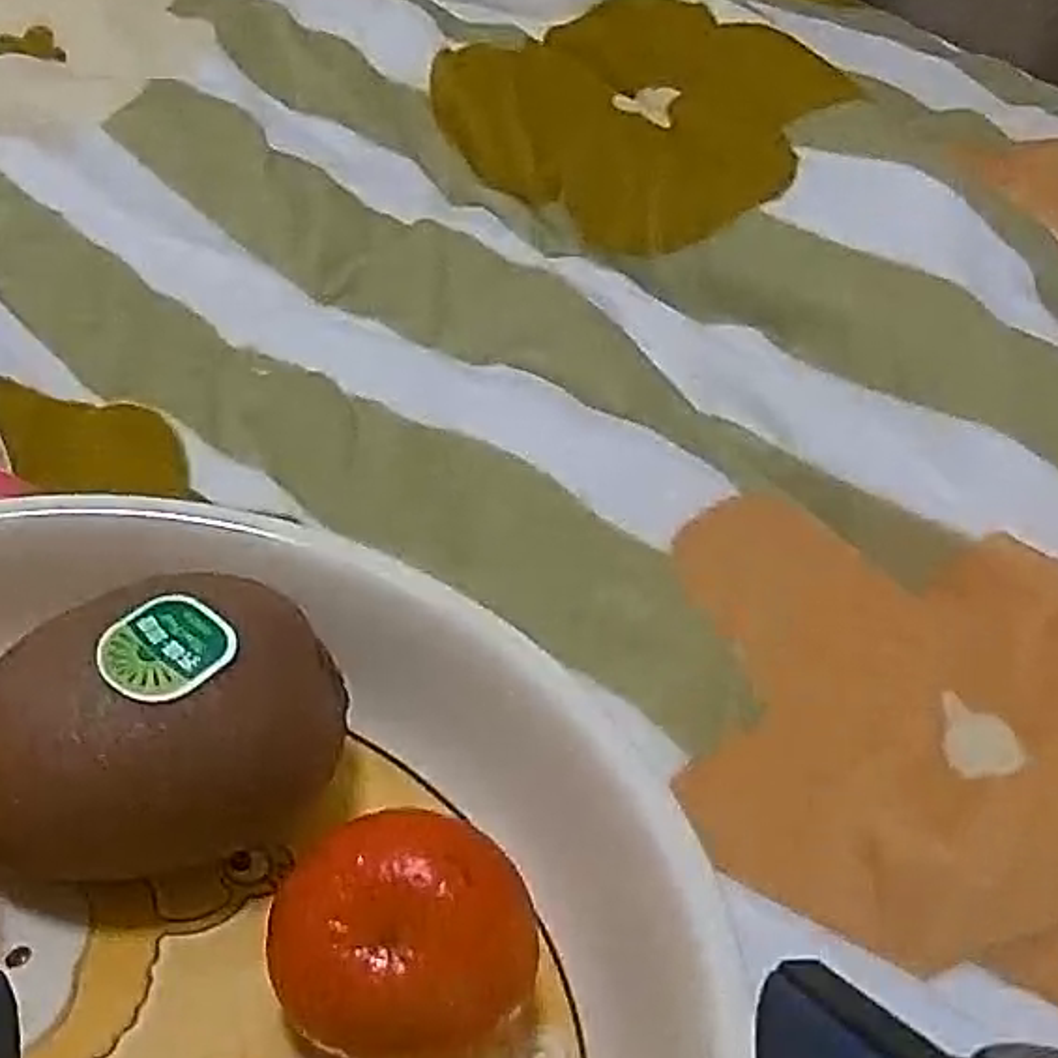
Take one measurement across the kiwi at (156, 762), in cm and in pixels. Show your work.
Physical size ≈ 4.4 cm
Opposite edges: (102, 597), (191, 865)
Size in pixels = sqrt((191 - 102)^2 + (865 - 597)^2) = 282 px
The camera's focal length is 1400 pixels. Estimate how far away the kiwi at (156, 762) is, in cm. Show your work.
Distance from the camera = focal length * physical size / size in pixels = 1400 * 4.4 / 282 = 21.8 cm
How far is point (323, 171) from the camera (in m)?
0.73
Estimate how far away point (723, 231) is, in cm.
67.4
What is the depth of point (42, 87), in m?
0.77
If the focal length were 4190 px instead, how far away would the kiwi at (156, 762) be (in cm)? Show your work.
Distance from the camera = focal length * physical size / size in pixels = 4190 * 4.4 / 282 = 65.4 cm
